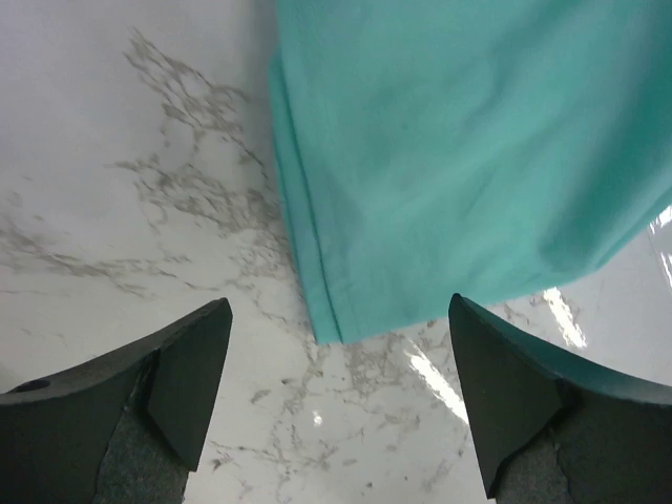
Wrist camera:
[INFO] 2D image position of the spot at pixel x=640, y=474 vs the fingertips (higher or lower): lower
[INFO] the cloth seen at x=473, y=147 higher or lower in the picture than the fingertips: higher
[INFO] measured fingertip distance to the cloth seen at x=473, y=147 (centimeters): 9.5
